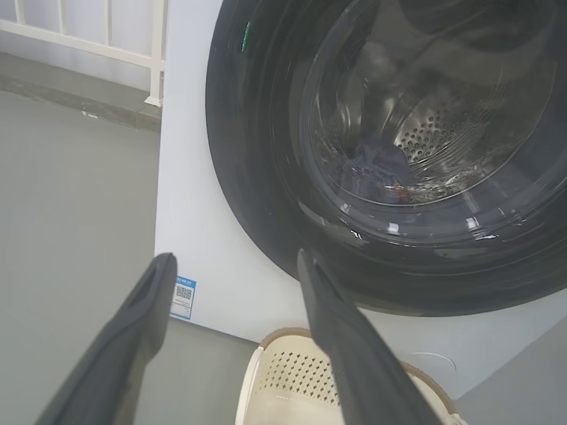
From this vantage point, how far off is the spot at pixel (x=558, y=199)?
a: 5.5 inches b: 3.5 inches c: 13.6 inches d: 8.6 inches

c

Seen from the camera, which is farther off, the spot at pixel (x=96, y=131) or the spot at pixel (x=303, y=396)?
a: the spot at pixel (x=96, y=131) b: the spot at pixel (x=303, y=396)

a

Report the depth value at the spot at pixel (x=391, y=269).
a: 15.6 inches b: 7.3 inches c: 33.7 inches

a

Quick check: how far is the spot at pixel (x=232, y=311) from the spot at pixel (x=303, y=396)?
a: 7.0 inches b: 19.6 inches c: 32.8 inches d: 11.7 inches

a

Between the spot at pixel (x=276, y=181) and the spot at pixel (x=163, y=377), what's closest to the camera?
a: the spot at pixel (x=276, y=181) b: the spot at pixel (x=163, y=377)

a

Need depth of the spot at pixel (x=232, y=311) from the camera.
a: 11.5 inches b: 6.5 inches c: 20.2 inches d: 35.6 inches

c

